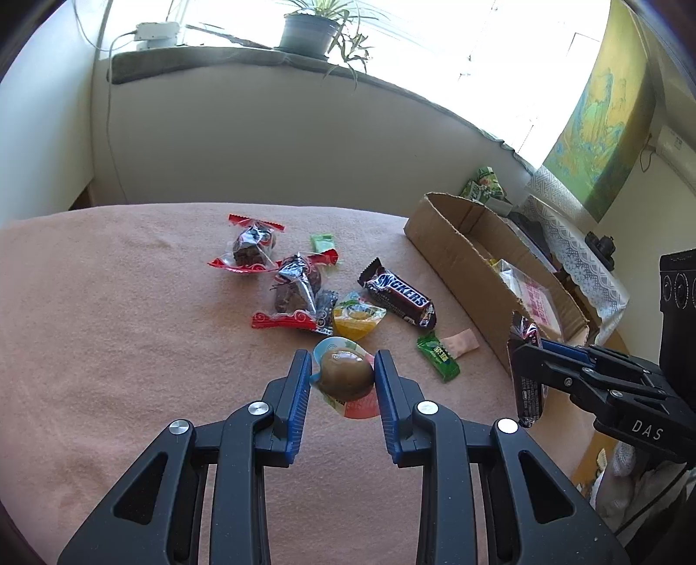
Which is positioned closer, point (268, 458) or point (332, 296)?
point (268, 458)

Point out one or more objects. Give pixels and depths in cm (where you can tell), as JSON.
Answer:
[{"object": "packaged brown egg", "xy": [346, 377], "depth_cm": 11.1}, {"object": "potted plant", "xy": [311, 28]}, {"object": "yellow jelly cup", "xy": [357, 314], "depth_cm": 20.7}, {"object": "pink-covered worktop", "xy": [108, 347]}, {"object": "light green sweet", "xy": [324, 241], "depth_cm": 27.3}]

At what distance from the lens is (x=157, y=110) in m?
0.389

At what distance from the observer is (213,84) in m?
0.404

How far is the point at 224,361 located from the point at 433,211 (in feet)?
0.841

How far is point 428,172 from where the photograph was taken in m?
0.782

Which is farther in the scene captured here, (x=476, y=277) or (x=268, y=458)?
(x=476, y=277)

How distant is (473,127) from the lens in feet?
2.216

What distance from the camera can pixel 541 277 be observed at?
0.317 metres

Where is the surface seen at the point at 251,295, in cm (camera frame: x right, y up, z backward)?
(-7.3, -0.5, -20.6)

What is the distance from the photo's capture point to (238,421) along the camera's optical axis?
0.071 metres

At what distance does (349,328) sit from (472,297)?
146 millimetres

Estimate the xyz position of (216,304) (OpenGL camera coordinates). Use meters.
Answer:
(-0.096, -0.012, -0.188)

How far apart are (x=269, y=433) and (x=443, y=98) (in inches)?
71.95

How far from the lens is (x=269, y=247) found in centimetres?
21.5

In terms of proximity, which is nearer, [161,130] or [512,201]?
[161,130]

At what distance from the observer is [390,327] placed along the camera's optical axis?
8.93 inches

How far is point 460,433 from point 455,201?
0.353m
